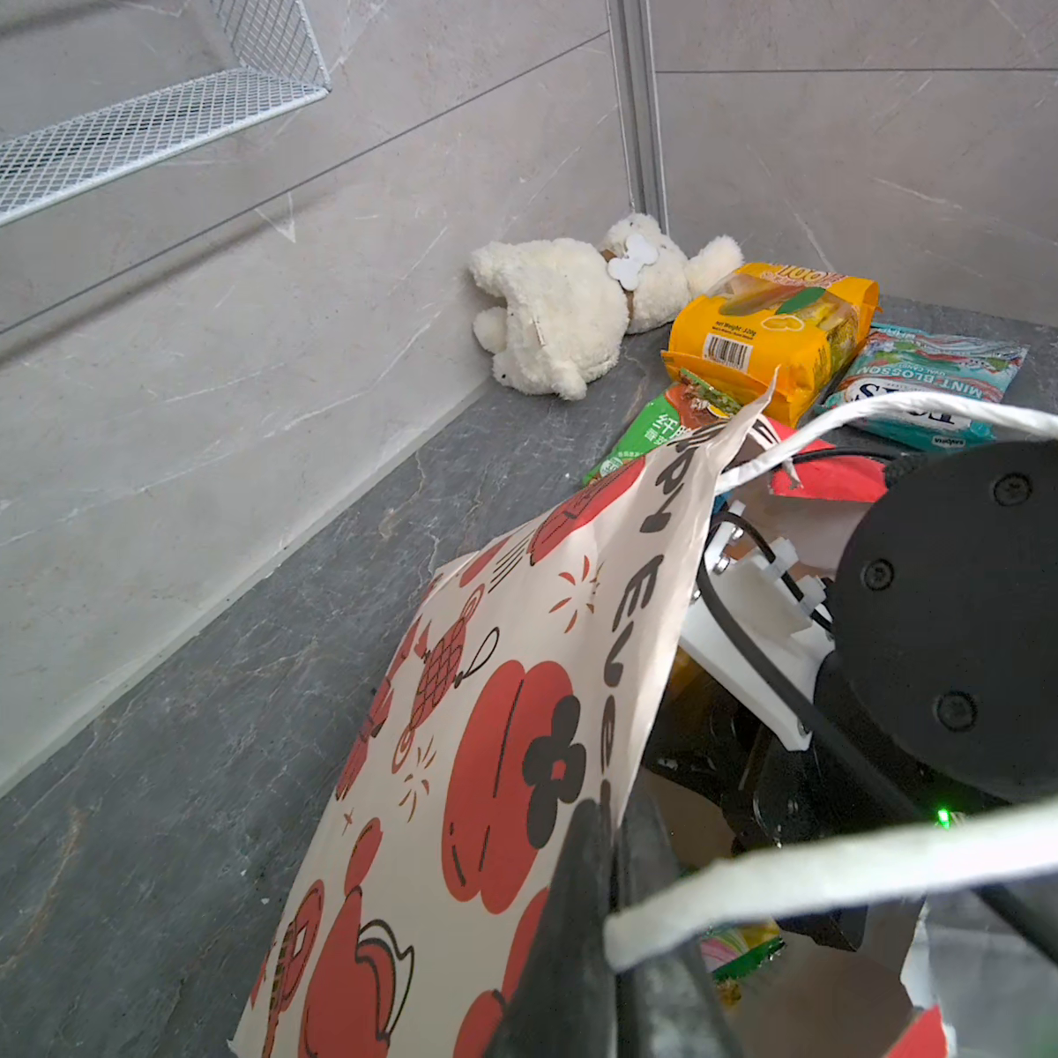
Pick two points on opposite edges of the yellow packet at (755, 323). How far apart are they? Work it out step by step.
Real size ≈ 14.6 cm
Endpoints: (695, 299), (847, 359)
Size in pixels = √((847 − 695)² + (359 − 299)²) = 163 px
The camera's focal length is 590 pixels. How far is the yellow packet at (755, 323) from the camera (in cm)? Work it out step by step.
Distance from the camera = focal length × real size ÷ size in pixels = 590 × 14.6 ÷ 163 = 52.8 cm
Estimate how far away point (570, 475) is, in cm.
52.7
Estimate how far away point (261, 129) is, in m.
0.431
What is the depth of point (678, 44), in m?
0.666
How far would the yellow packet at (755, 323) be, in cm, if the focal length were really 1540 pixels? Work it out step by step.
Distance from the camera = focal length × real size ÷ size in pixels = 1540 × 14.6 ÷ 163 = 137.9 cm
